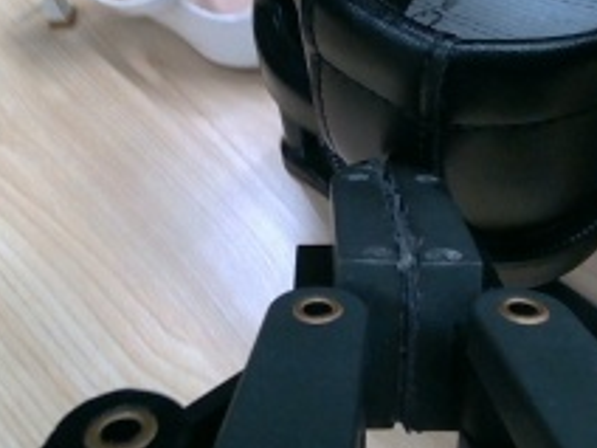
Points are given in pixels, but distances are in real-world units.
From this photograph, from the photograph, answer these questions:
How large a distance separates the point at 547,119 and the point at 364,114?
0.035 m

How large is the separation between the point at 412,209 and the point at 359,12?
31 millimetres

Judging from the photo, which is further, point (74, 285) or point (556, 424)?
point (74, 285)

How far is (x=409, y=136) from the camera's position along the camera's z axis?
4.13 inches

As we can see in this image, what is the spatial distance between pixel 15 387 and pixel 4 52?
0.209 m

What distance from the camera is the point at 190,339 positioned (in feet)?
0.914

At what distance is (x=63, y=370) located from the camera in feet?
0.918

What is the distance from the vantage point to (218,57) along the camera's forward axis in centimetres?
33.8

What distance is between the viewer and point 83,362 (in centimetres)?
28.0

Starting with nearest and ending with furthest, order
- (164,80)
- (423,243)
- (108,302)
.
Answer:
(423,243) → (108,302) → (164,80)

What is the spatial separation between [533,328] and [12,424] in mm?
261

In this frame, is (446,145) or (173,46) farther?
(173,46)

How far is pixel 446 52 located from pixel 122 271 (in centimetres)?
24.2

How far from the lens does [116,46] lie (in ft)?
1.206

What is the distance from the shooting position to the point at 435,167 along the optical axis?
109mm

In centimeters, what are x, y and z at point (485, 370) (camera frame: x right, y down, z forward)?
(2.1, 1.6, 6.8)

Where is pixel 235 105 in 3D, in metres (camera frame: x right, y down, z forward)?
(-0.034, -0.065, 0.336)

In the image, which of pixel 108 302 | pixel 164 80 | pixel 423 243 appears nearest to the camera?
pixel 423 243

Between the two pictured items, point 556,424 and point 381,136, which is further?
point 381,136

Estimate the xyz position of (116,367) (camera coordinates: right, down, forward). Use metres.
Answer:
(-0.079, 0.062, 0.277)

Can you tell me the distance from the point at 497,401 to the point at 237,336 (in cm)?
21.8

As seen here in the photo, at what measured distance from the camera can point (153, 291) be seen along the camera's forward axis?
0.956ft

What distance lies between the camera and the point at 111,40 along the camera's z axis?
370 mm
